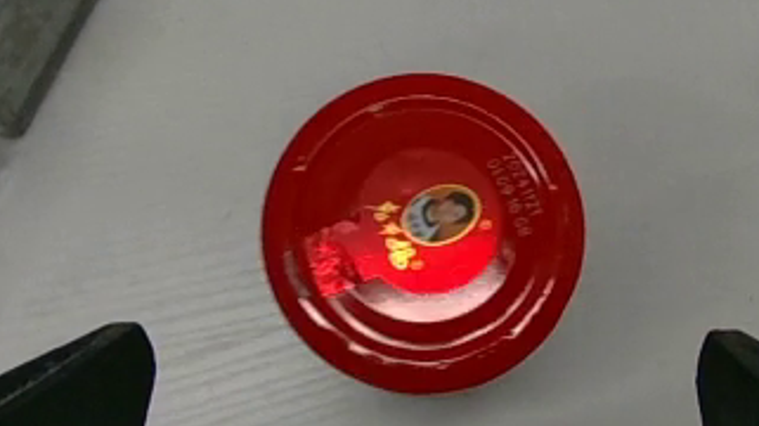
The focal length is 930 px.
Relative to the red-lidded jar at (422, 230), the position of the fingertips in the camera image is lower.
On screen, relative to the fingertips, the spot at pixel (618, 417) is lower.
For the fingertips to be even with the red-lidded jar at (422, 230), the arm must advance 3.6 cm.
